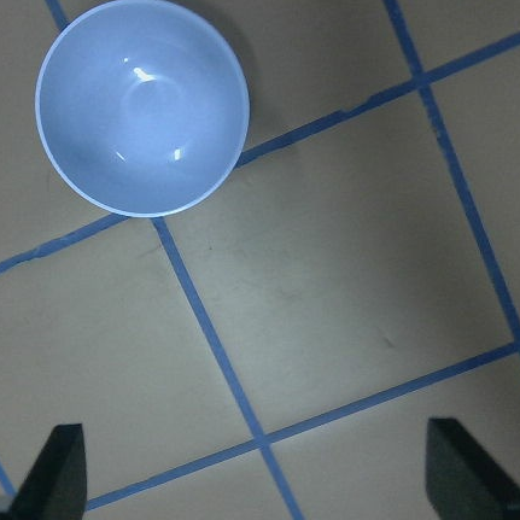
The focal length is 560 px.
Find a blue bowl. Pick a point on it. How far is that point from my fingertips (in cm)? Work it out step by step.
Where the fingertips would meet: pixel (251, 433), depth ≈ 16.0 cm
Blue bowl: pixel (141, 91), depth ≈ 44.8 cm
Ahead = object depth − fingertip depth = 44.8 − 16.0 = 28.8 cm
Right of the fingertips ≈ -6.6 cm
Down from the fingertips ≈ -17.1 cm
Total distance = √(ahead² + right² + down²) = √(28.8² + (-6.6)² + (-17.1)²) = 34.1 cm
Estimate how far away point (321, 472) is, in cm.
50.8
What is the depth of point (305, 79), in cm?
44.8
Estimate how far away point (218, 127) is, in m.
0.43
